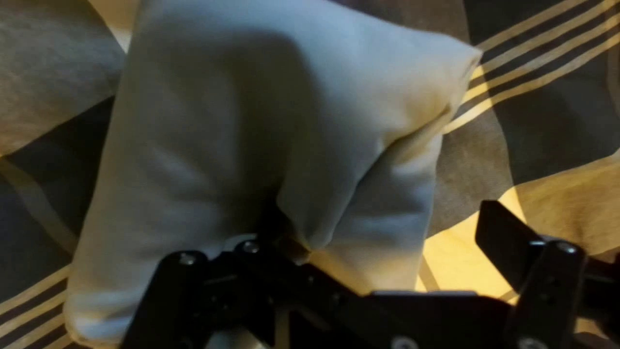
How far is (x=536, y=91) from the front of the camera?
205 mm

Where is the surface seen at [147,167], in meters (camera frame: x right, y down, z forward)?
(-0.061, -0.003, 0.130)

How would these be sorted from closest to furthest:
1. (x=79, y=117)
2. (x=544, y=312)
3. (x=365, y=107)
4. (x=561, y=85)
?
(x=544, y=312) → (x=365, y=107) → (x=79, y=117) → (x=561, y=85)

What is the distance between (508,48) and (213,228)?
180 millimetres

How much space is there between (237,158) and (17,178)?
112 millimetres

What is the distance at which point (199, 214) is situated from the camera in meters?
0.14

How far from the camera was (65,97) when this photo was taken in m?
0.16

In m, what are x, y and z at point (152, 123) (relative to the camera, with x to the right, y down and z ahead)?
(-0.057, -0.019, 0.125)

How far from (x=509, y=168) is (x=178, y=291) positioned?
20.7cm

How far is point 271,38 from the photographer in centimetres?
11.4

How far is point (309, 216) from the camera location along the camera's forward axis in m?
0.14

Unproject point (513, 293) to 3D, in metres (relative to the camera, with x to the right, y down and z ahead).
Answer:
(0.146, 0.086, 0.259)

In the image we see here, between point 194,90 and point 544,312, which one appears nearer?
point 544,312

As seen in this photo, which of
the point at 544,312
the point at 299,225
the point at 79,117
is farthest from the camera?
the point at 79,117

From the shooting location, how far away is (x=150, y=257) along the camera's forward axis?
14.1cm

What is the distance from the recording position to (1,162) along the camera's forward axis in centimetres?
16.1

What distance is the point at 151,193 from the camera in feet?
0.44

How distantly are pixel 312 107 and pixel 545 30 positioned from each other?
15.7 centimetres

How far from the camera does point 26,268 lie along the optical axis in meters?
0.17

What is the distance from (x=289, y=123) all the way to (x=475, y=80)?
127 mm

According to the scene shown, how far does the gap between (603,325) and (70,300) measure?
0.643 ft

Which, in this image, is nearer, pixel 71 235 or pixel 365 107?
pixel 365 107
